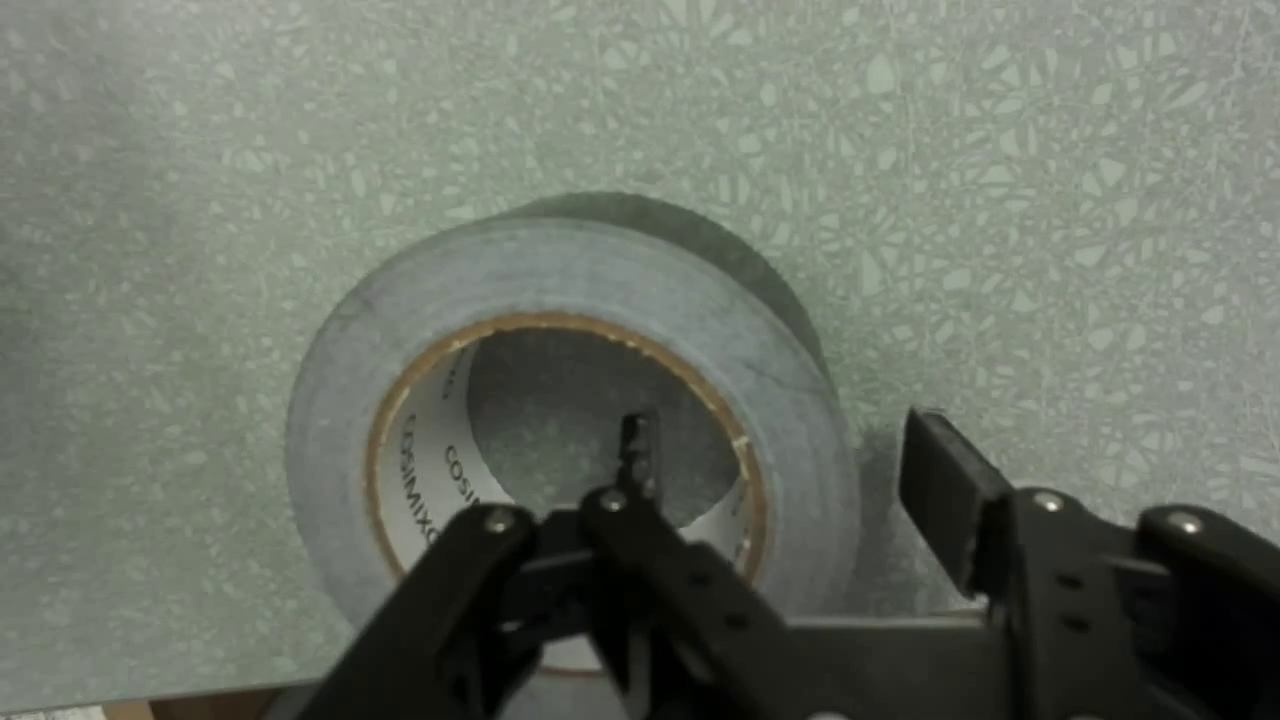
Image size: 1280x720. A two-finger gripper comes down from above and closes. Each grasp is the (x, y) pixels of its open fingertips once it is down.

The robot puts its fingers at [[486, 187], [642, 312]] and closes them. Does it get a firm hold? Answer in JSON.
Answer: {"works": false, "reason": "finger_hits_object"}

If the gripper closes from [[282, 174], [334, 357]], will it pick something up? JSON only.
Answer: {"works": false, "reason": "finger_hits_object"}

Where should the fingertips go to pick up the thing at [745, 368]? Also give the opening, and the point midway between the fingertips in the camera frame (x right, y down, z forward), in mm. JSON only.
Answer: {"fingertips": [[552, 148], [577, 345]], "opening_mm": 43, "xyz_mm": [-17, -25, 160]}

